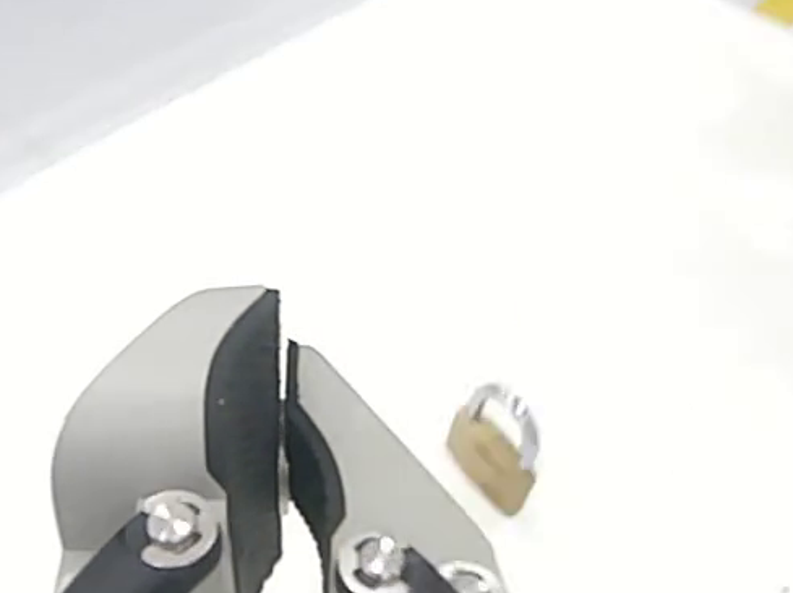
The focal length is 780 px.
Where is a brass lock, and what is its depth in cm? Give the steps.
Pixel: (495, 444)
Endpoints: (462, 407), (534, 479)
Size in pixels = √((534 - 462)² + (479 - 407)²) = 102 px
True size ≈ 4.3 cm
Distance = focal length · true size / size in pixels = 780 · 4.3 / 102 = 32.9 cm
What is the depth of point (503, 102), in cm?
51.8
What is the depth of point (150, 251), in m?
0.43
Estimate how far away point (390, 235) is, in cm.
44.4
